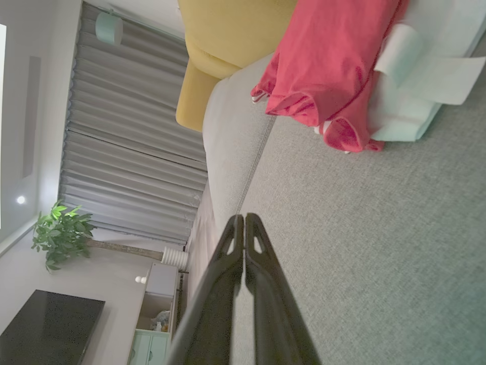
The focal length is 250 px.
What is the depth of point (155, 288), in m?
2.734
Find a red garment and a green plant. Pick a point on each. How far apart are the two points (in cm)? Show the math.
Red garment: pixel (323, 98), depth ≈ 14.3 cm
Green plant: pixel (62, 228), depth ≈ 294.1 cm
Gap across the image ≈ 221.8 cm
Depth gap = 294.1 - 14.3 = 279.8 cm
Total distance = sqrt(gap across the image^2 + depth gap^2) = sqrt(221.8^2 + 279.8^2) = 357.0 cm
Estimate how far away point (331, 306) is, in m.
0.167
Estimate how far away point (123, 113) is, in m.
3.322
